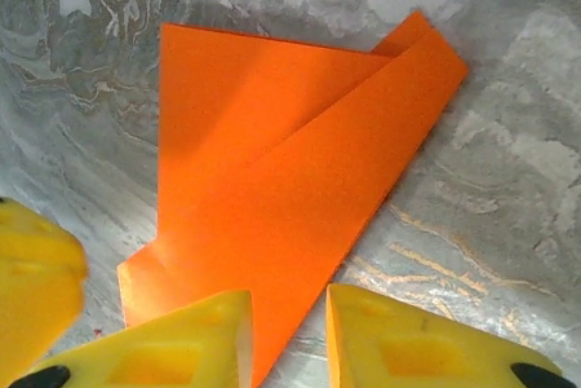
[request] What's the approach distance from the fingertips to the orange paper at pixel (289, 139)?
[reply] 0.035 meters.
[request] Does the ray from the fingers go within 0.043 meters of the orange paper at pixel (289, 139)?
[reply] Yes.
